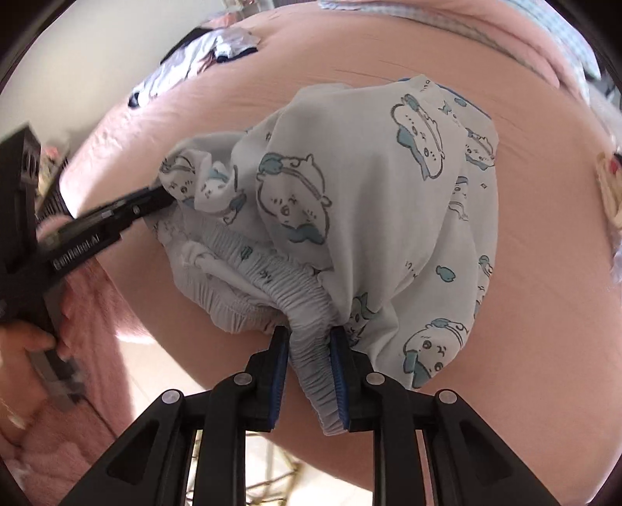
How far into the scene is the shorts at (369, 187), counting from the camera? About 82 millimetres.
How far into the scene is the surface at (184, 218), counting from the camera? About 137 millimetres.
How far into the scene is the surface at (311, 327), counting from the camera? About 99 millimetres.
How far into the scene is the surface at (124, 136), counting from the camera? About 278 millimetres.
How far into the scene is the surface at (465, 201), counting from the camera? About 114 millimetres.
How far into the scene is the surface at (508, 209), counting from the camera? About 120 millimetres.
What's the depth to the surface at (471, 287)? About 95 millimetres.
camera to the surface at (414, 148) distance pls About 89 millimetres.
